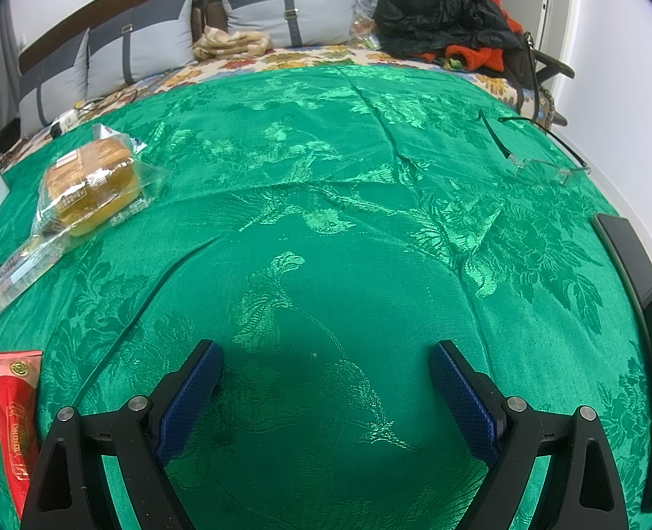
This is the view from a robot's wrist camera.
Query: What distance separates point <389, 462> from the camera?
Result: About 8.8 cm.
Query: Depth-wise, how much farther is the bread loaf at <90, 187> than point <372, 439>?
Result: By about 4.4 cm.
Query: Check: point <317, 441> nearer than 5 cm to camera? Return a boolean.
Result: False
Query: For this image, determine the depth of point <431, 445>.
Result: Estimated at 9.0 cm.
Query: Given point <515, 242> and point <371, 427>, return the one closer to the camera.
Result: point <371, 427>
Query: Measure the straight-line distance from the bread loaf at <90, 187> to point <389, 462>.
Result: Approximately 22.8 cm.
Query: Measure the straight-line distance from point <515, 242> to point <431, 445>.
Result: That's roughly 13.2 cm.
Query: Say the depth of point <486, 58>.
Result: I'd say 65.6 cm.
